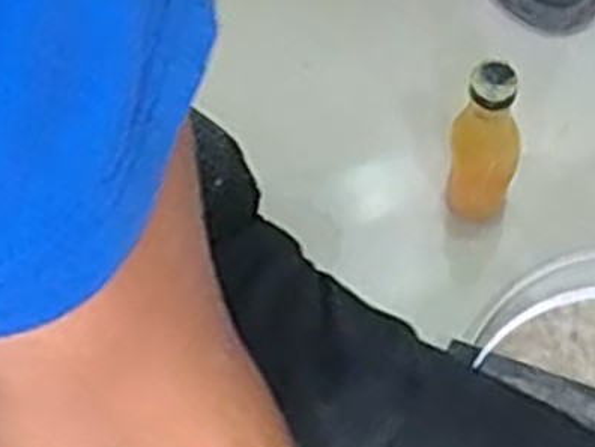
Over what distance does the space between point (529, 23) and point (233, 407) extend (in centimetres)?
66.5

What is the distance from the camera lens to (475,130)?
728mm

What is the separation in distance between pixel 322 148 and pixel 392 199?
0.238 feet

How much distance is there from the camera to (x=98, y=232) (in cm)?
24.8

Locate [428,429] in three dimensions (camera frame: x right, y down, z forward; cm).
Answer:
(4.8, 7.4, 38.7)

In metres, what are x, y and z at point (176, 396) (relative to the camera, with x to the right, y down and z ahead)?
(-0.032, 0.047, 0.304)

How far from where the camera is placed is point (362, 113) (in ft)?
2.912

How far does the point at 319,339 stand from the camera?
0.418 metres

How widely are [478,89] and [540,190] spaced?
0.218 metres

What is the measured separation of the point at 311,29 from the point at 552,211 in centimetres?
25.5

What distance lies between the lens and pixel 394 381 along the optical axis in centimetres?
40.1

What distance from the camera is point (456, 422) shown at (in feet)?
1.287

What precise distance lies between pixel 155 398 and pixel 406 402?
4.80 inches

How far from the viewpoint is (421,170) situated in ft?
2.860

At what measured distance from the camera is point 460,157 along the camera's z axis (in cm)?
77.4

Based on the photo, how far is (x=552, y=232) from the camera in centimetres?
86.6

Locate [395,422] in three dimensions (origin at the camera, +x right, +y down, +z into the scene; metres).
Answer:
(0.036, 0.071, 0.388)
